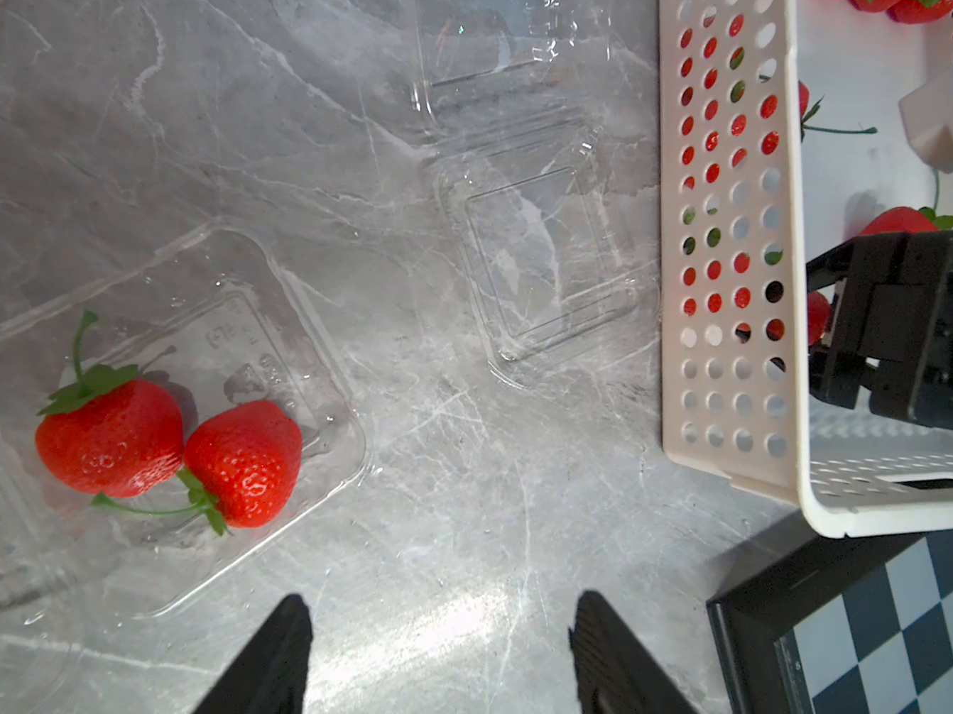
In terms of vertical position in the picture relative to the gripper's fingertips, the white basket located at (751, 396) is further up.
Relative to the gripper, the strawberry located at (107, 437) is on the left.
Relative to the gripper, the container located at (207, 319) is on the left.
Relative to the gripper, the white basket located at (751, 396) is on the right.
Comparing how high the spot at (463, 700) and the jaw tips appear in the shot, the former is lower.
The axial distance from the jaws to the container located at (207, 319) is 11.7 centimeters.
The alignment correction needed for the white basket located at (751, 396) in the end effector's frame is 13.0 centimeters right and 2.1 centimeters down.
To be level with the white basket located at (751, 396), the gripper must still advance 11.2 centimeters.
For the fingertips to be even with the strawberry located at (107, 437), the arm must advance 6.3 centimeters.
